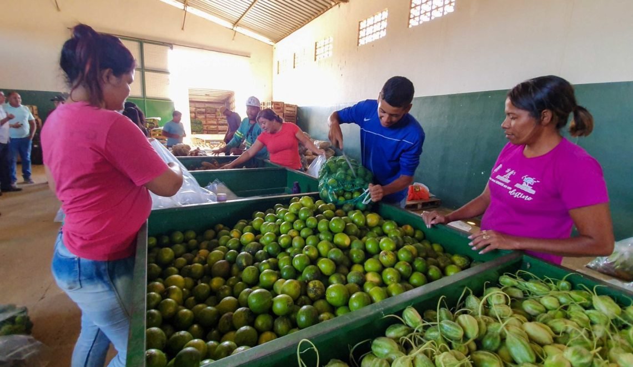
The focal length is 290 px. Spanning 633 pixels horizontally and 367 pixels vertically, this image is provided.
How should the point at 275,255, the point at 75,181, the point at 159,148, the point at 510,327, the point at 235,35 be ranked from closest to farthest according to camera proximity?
the point at 510,327 → the point at 75,181 → the point at 275,255 → the point at 159,148 → the point at 235,35

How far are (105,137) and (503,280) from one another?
169cm

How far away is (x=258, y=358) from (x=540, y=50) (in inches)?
192

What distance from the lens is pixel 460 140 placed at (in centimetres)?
497

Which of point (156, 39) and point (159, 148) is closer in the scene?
point (159, 148)

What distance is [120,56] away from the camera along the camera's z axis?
1.20 meters

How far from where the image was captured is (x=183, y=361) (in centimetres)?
90

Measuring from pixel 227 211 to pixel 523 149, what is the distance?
185cm

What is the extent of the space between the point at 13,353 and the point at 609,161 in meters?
5.59

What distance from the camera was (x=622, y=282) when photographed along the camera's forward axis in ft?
8.78

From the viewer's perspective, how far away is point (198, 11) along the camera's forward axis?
11883 mm

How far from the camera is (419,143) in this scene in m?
2.29

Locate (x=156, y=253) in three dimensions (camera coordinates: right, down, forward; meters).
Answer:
(-0.87, 0.38, 1.59)

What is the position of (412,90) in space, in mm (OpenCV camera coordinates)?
(663, -640, 2006)

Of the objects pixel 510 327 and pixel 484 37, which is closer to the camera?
pixel 510 327

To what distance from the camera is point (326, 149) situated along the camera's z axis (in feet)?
25.1

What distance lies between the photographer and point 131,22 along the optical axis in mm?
10930

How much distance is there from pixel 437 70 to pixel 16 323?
6217 mm

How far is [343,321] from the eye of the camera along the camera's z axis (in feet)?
2.90

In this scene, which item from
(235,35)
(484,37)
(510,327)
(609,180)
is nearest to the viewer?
(510,327)

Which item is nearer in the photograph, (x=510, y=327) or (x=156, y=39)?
(x=510, y=327)

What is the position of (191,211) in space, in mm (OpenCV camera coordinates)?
(-820, 181, 1918)

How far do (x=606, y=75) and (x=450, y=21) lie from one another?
250 cm
